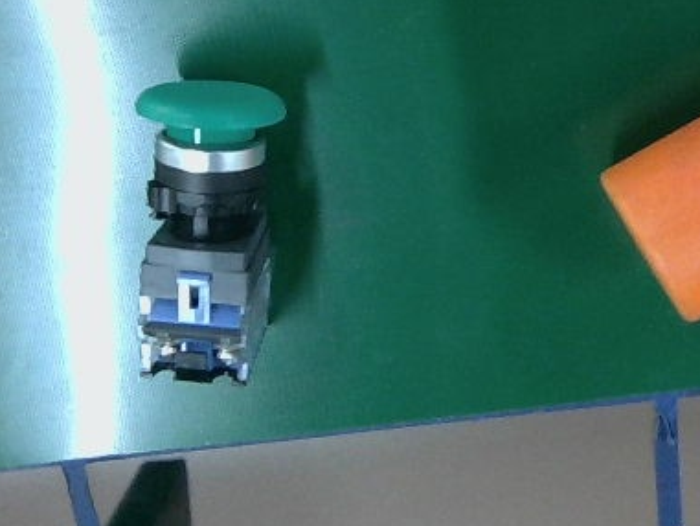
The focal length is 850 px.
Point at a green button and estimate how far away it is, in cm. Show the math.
Position in the image: (203, 111)
Opposite edges: (140, 114), (285, 114)
Size in the image = 285 - 140 = 145 px
True size ≈ 3.7 cm
Distance = focal length · true size / size in the image = 850 · 3.7 / 145 = 21.7 cm
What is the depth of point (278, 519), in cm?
36.0
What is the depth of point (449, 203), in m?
0.248
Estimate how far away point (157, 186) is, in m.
0.224
